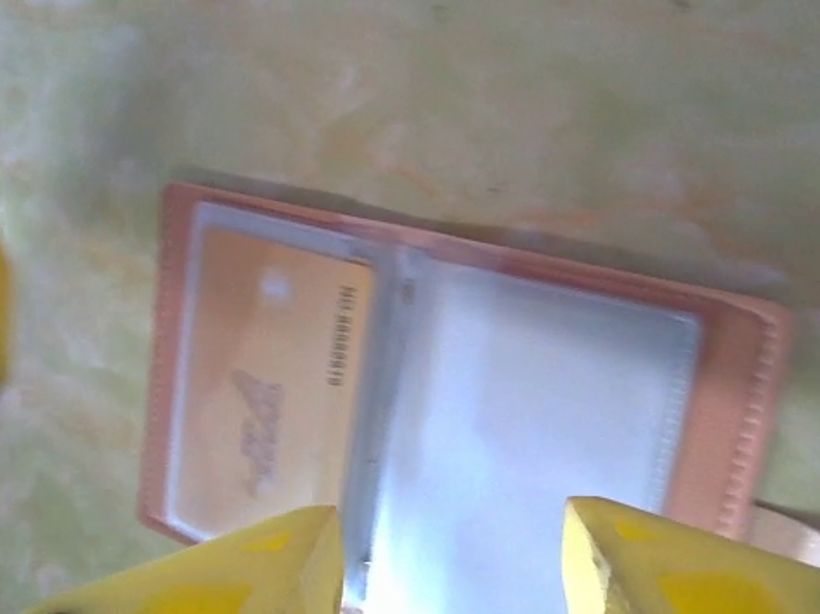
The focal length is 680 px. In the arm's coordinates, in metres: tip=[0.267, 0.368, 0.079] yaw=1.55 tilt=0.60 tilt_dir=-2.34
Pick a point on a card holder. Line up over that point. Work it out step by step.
Card holder: pixel (453, 406)
Where the gripper would land: (571, 424)
Error right in the image ≈ -0.026 m
Error up in the image ≈ 0.001 m
Image right, in the arm's axes = (cos(yaw), sin(yaw)) = (cos(1.55), sin(1.55)) = (0.021, 1.000)
Image up, in the arm's axes = (-sin(yaw), cos(yaw)) = (-1.000, 0.021)
Move = error right * image right + error up * image up = -0.026 * (0.021, 1.000) + 0.001 * (-1.000, 0.021) = (-0.002, -0.026) m
Target = tip + move = (0.267, 0.368) + (-0.002, -0.026) = (0.265, 0.342) m
Length of the move = sqrt((-0.002)^2 + (-0.026)^2) = 0.026 m
Already lined up (within 0.02 m)? 0.026 >= 0.02, so no
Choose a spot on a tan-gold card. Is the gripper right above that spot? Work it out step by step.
Tan-gold card: pixel (269, 373)
Where the gripper would land: (571, 424)
Error right in the image ≈ -0.077 m
Error up in the image ≈ 0.006 m
Image right, in the arm's axes = (cos(yaw), sin(yaw)) = (cos(1.55), sin(1.55)) = (0.021, 1.000)
Image up, in the arm's axes = (-sin(yaw), cos(yaw)) = (-1.000, 0.021)
Move = error right * image right + error up * image up = -0.077 * (0.021, 1.000) + 0.006 * (-1.000, 0.021) = (-0.008, -0.077) m
Target = tip + move = (0.267, 0.368) + (-0.008, -0.077) = (0.259, 0.291) m
Length of the move = sqrt((-0.008)^2 + (-0.077)^2) = 0.077 m
Lined up (within 0.02 m)? 0.077 >= 0.02, so no
